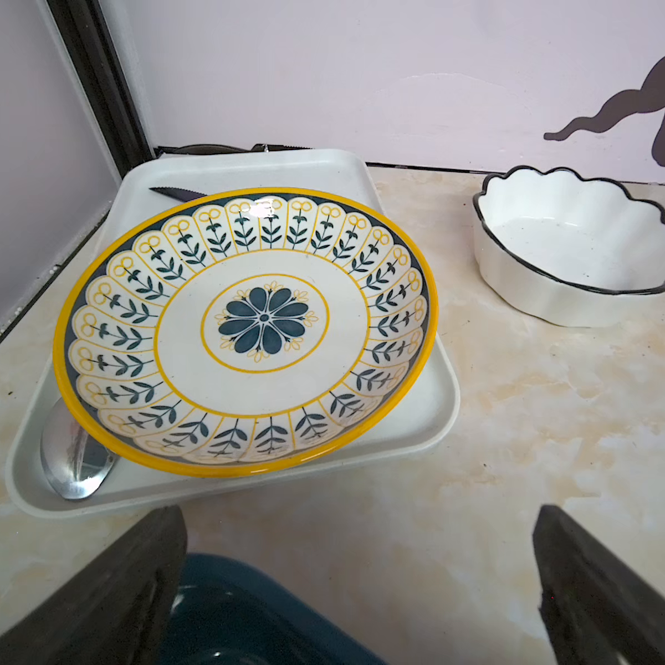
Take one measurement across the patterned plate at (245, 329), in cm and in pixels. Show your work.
Actual size ≈ 18.8 cm
Edges: (55, 367), (436, 296)
Apparent size = sqrt((436 - 55)^2 + (367 - 296)^2) = 388 px
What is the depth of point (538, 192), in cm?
30.5
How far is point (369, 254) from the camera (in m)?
0.257
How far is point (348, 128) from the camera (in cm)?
41.1
